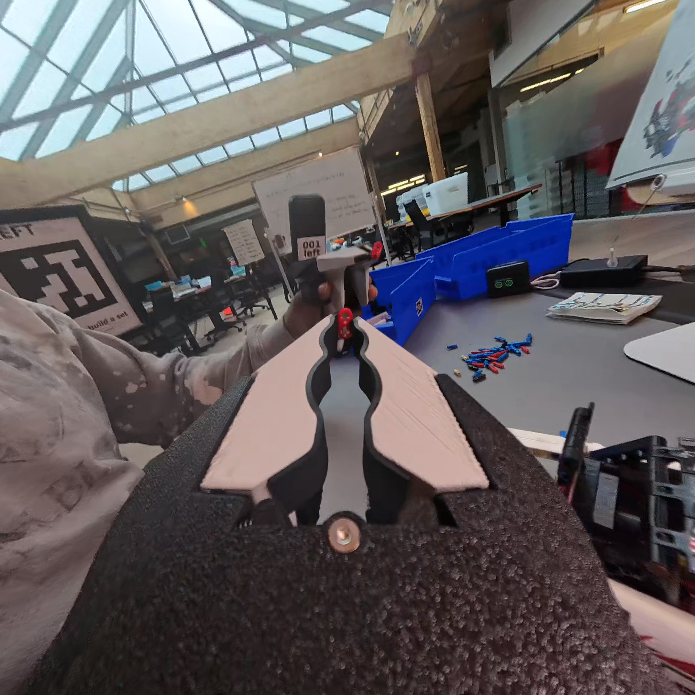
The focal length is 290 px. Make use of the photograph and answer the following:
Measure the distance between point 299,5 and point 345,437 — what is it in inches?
280.65

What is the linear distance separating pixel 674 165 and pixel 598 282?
288 mm

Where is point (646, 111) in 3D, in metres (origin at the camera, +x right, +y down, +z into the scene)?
(0.309, -0.243, 0.301)

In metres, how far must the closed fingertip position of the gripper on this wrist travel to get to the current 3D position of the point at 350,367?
0.358

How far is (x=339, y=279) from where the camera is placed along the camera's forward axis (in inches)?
11.50

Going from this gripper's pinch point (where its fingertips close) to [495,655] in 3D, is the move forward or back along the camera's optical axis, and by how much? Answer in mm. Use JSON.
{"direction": "back", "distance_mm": 113}

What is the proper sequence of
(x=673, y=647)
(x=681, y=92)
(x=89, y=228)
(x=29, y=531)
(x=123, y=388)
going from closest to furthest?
(x=673, y=647) → (x=29, y=531) → (x=681, y=92) → (x=123, y=388) → (x=89, y=228)

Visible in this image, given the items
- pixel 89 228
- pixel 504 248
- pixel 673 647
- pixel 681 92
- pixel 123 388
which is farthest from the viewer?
pixel 89 228

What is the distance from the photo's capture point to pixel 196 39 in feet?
15.079

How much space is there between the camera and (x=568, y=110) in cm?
408.8

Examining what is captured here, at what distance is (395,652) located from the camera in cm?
4.0

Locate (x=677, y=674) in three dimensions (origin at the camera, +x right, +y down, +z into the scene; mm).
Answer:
(117, 116, 104)

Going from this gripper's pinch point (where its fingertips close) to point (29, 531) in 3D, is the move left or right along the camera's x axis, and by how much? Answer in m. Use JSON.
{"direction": "left", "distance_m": 0.229}

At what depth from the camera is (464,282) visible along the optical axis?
2.060 feet

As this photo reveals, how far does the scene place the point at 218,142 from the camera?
4767mm

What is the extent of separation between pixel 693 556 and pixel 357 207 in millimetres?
2671

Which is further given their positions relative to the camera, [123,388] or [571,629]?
[123,388]

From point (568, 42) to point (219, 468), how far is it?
6292 millimetres

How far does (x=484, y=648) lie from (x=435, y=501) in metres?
0.023

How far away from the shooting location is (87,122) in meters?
4.866

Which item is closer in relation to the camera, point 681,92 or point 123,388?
point 681,92

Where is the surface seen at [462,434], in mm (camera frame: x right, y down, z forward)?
(30, 23, 75)

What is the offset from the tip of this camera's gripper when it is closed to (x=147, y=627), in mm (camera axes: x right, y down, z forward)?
(-28, 54, -111)

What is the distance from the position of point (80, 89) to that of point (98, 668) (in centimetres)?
734.2

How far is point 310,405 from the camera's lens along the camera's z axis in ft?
0.275

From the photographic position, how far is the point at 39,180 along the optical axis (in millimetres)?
4492

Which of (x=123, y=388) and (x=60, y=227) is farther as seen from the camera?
(x=60, y=227)
